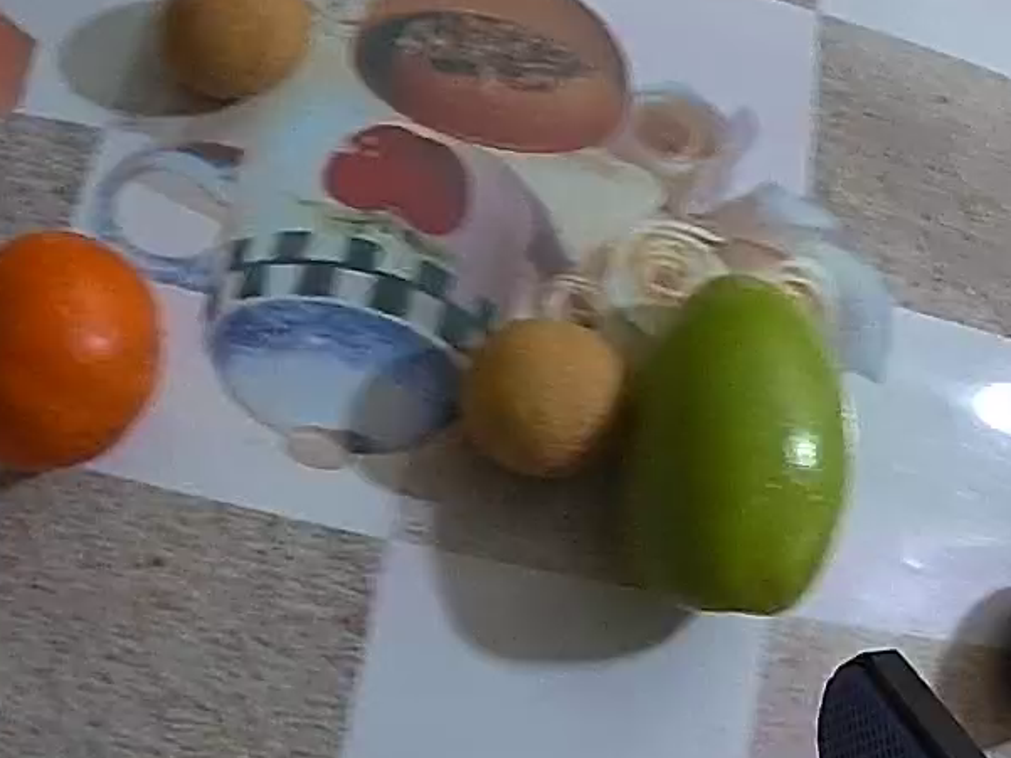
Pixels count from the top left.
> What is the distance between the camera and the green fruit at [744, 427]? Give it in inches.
5.5 in
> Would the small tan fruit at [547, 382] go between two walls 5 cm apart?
Yes
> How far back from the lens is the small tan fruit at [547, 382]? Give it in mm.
153 mm
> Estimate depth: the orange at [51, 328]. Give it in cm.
14.2 cm
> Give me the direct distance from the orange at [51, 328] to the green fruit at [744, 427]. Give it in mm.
99 mm
